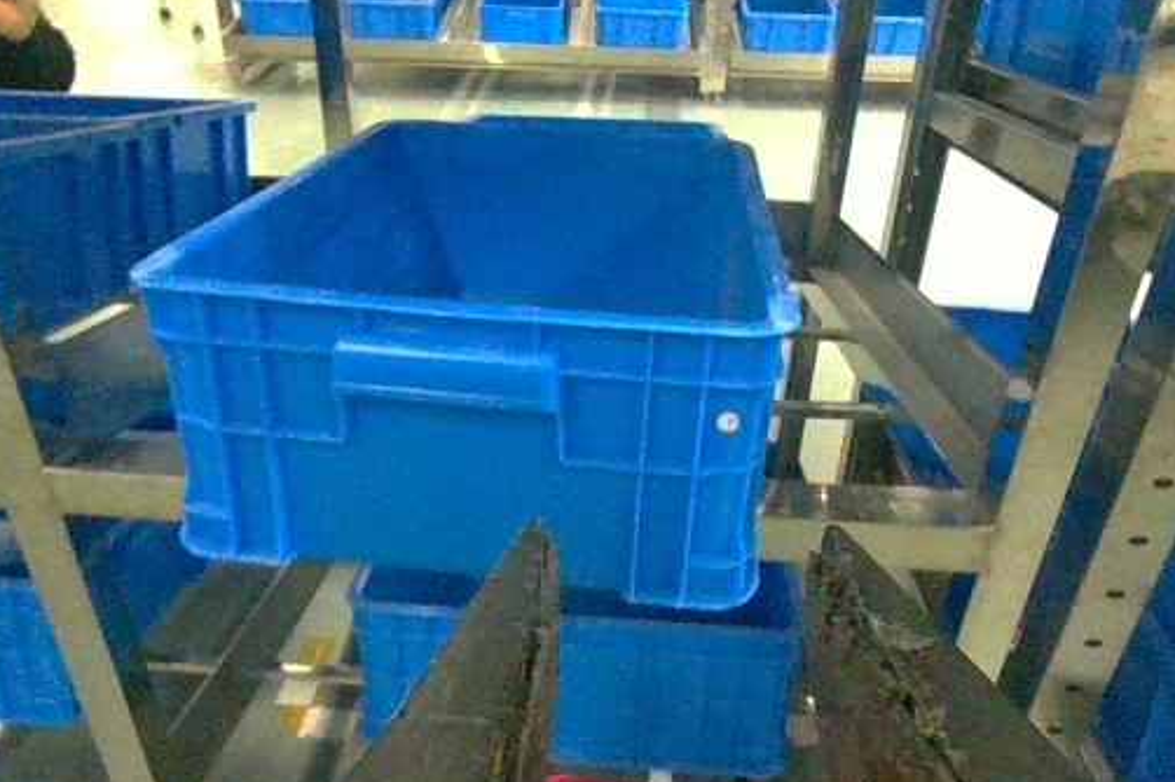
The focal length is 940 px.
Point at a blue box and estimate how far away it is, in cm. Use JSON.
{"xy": [663, 689], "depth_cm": 86.2}
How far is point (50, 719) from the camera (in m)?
0.92
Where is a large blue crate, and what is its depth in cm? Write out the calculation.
Location: (471, 371)
Edge pixels: (147, 306), (777, 375)
Apparent size = √((777 − 147)² + (375 − 306)²) = 634 px
Physical size ≈ 30.7 cm
Distance from the camera = focal length × physical size / apparent size = 940 × 30.7 / 634 = 45.5 cm
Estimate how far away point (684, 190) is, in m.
0.82
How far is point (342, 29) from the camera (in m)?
1.19
